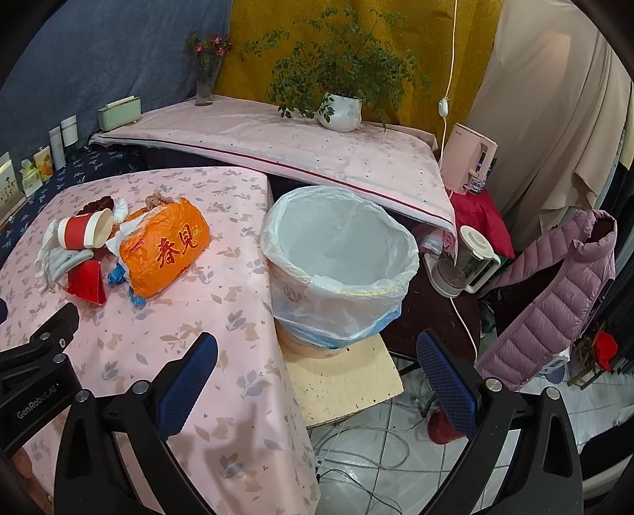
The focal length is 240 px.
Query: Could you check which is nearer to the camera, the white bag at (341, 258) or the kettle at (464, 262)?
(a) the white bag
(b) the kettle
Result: (a)
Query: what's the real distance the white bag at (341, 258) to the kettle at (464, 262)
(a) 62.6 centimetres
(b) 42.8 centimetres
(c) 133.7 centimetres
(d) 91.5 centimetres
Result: (b)
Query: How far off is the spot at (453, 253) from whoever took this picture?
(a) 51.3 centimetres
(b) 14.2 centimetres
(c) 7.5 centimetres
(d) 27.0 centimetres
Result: (a)
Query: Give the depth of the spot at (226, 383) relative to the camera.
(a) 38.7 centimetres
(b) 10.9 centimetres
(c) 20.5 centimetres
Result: (c)
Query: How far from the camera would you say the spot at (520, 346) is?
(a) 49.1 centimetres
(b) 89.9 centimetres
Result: (a)
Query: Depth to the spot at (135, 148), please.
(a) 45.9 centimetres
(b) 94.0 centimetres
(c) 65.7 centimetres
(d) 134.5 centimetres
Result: (c)
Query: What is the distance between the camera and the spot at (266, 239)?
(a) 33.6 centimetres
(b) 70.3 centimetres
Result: (a)
